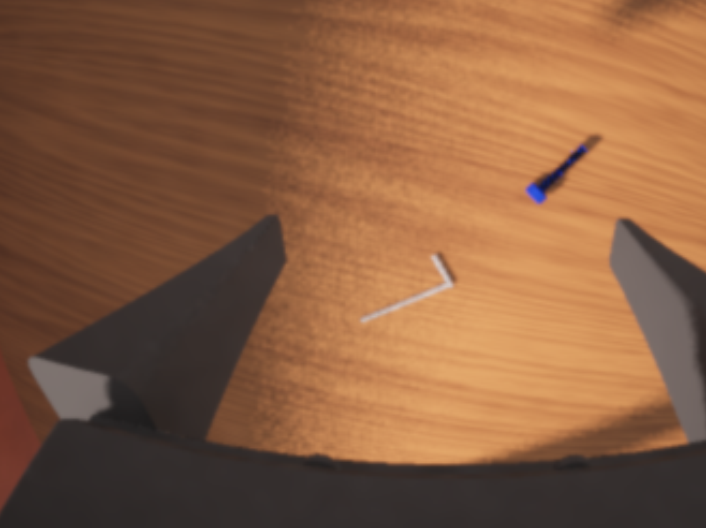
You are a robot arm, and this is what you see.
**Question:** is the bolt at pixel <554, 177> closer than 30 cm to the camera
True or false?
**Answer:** True.

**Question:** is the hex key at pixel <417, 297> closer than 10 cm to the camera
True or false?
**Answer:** False.

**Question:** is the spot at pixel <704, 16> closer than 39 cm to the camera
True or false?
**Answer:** True.

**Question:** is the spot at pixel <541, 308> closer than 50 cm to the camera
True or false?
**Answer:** True.

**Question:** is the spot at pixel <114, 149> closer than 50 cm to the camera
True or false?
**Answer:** True.

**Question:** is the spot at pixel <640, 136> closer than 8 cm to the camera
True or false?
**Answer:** False.

